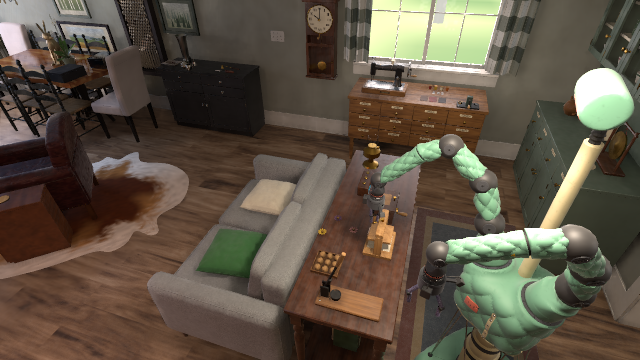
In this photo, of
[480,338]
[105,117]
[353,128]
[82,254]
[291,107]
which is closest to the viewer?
[480,338]

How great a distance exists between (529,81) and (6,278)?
489.2 cm

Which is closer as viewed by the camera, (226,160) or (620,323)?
(620,323)

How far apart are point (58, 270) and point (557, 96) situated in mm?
4737

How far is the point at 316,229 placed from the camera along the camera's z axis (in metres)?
2.065

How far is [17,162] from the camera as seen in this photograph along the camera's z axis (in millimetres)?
3156

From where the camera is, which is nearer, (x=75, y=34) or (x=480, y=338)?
(x=480, y=338)

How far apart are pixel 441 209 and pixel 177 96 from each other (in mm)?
3428

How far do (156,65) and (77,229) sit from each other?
2506mm

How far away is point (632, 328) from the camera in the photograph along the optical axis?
2.285 m

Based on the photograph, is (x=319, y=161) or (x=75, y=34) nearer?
(x=319, y=161)

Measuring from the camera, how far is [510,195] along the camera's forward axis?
11.165 feet

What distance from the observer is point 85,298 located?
8.285 feet

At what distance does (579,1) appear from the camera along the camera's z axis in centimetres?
293.7

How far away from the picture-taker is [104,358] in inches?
85.55

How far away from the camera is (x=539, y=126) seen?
3.043 meters

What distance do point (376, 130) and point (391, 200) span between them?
1.734 m

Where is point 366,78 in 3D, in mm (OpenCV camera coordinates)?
(521, -1137, 3857)

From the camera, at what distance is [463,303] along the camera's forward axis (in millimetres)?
1518

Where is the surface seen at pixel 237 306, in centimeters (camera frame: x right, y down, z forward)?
(-42.7, 65.5, 178.4)

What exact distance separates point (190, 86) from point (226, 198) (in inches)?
65.63

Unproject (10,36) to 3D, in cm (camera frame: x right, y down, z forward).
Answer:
(-452.8, -209.9, 503.6)

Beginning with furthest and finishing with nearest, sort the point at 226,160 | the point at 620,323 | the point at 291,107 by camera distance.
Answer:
1. the point at 291,107
2. the point at 226,160
3. the point at 620,323
